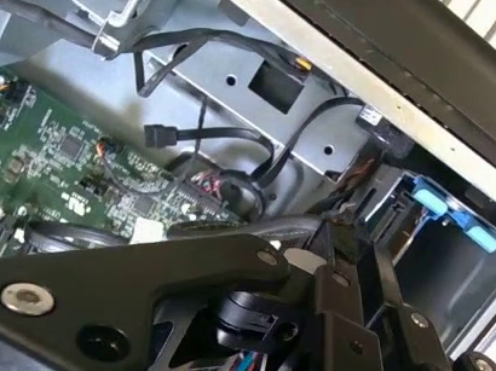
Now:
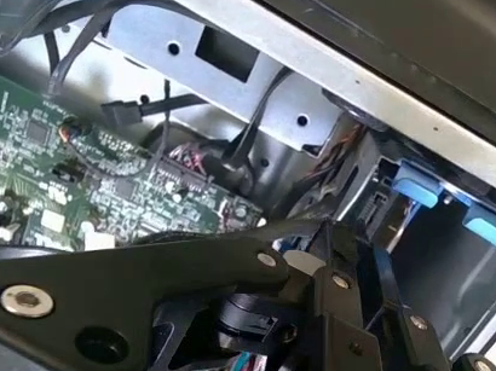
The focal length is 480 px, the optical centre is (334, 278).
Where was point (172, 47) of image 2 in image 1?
[229, 79]
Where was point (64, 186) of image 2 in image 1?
[85, 198]
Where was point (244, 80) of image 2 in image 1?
[285, 112]
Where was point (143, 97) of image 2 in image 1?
[172, 128]
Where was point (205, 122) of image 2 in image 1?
[223, 156]
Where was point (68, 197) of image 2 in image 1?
[86, 209]
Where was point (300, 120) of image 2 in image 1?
[326, 149]
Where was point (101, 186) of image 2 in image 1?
[120, 202]
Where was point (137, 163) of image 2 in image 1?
[159, 184]
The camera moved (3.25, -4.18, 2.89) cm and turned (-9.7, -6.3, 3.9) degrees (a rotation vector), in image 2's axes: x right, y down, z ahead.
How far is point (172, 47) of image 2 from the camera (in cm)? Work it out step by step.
Match in image 1: (229, 79)
Lens distortion: small
Without the rotation = (229, 79) rotated by (9.7, 6.3, -3.9) degrees = (259, -12)
Parallax in x = 259 - 172 = 87 px
Pixels from centre = 259 - 334 = -75 px
Depth = (focal length · move right - pixels from centre · move ahead) / parallax = (480 · 3.25 - (-75) · 2.89) / 87 = (1560 - (-216.75)) / 87 = 1776.75 / 87 = 20.4 cm
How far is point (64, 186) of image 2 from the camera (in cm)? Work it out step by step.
Match in image 1: (85, 198)
Lens distortion: small
Without the rotation = (85, 198) rotated by (9.7, 6.3, -3.9) degrees = (133, 133)
Parallax in x = 133 - 64 = 69 px
Pixels from centre = 133 - 334 = -201 px
Depth = (focal length · move right - pixels from centre · move ahead) / parallax = (480 · 3.25 - (-201) · 2.89) / 69 = (1560 - (-580.89)) / 69 = 2140.89 / 69 = 31.0 cm
